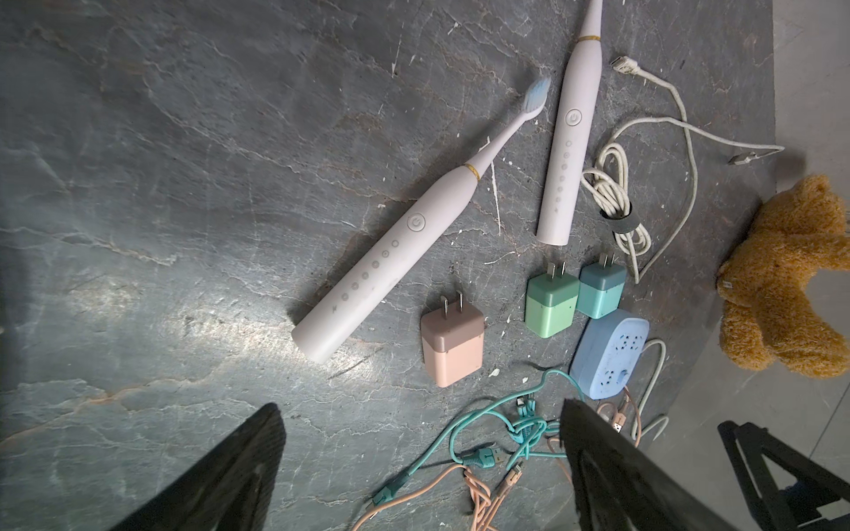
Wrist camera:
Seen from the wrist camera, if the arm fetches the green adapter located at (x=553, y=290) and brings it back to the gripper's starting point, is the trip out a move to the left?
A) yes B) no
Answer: B
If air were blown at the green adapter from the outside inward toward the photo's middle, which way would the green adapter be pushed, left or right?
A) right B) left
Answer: B
